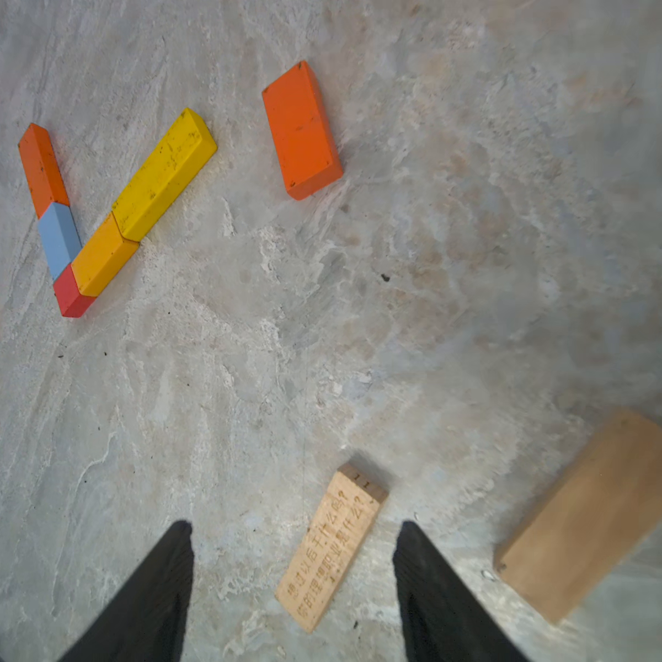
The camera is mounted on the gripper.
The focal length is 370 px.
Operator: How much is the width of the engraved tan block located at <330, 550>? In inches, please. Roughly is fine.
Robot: 1 in.
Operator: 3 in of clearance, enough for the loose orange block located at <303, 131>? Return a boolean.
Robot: True
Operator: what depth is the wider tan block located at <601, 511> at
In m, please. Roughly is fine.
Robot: 0.13 m.
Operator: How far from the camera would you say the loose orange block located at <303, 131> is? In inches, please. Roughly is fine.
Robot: 8 in.
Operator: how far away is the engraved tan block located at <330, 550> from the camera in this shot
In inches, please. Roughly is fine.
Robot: 7 in.
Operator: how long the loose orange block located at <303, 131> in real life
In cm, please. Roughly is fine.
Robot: 6 cm.
